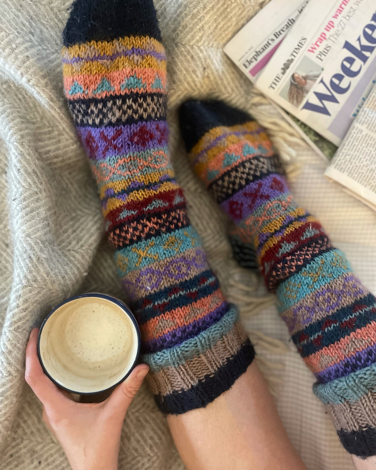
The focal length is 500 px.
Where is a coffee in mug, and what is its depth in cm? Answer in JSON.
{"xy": [89, 343], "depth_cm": 43.8}
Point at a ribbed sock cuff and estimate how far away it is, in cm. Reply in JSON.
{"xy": [200, 366], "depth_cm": 42.0}
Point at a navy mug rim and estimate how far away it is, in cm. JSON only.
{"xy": [99, 296], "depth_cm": 42.3}
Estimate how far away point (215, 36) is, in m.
0.48
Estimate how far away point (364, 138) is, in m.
0.50
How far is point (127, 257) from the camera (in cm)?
44.2
